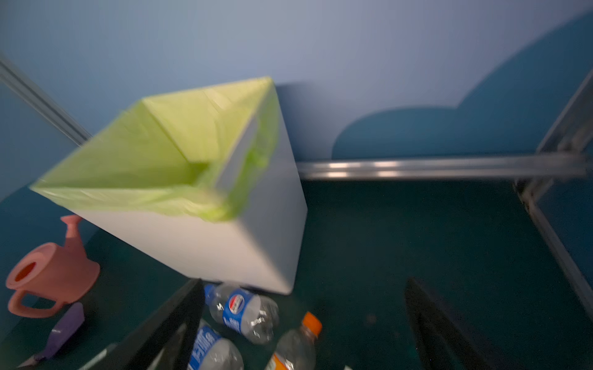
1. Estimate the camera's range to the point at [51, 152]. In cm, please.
58.9 cm
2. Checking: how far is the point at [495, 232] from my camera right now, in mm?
393 mm
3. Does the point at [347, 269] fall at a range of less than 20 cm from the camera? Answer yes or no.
no
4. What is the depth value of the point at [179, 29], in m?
0.386 m
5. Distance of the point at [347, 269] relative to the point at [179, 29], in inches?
21.2 in
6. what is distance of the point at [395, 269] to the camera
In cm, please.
39.1 cm
